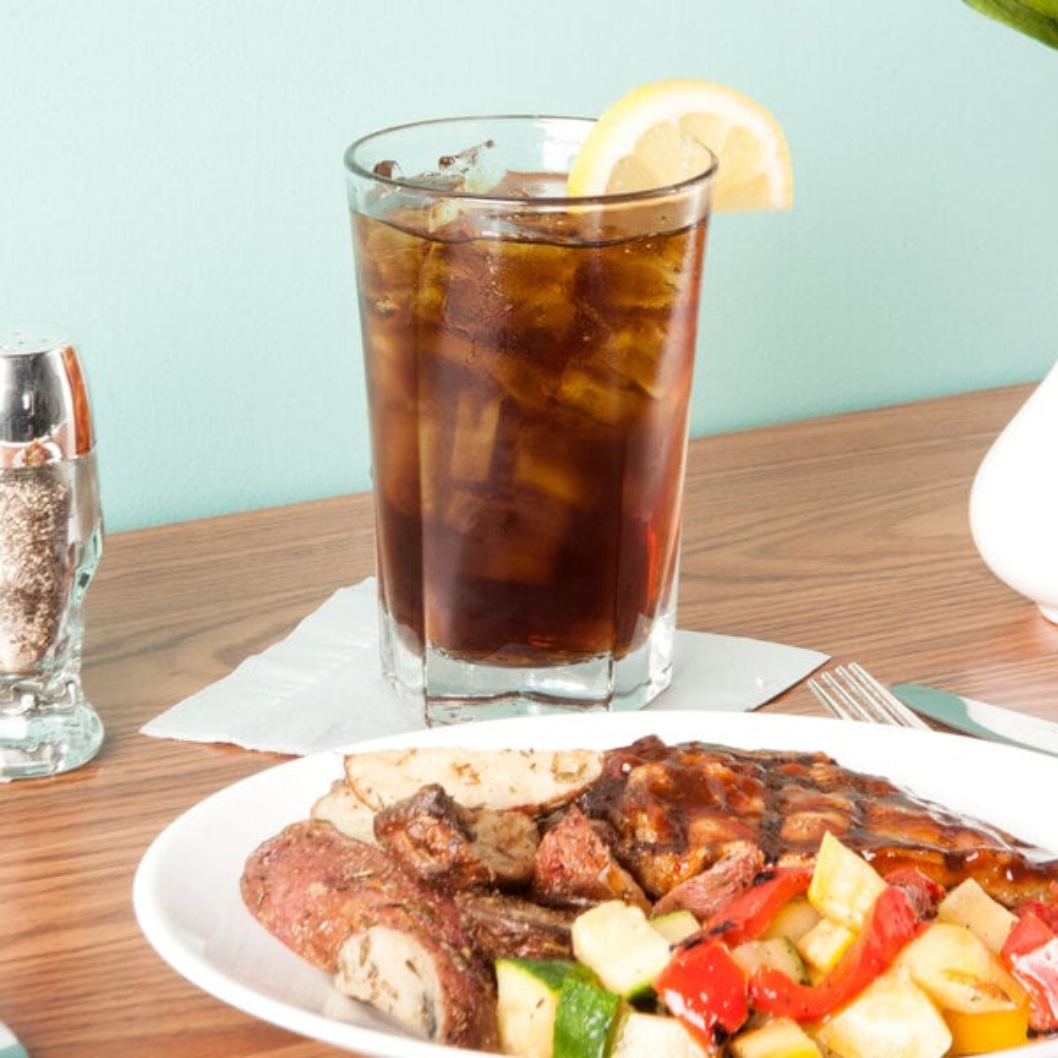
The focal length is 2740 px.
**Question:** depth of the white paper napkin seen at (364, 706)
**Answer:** 69.3 cm

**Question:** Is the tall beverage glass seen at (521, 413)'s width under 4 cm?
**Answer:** nope

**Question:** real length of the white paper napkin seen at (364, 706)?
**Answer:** 17.5 cm

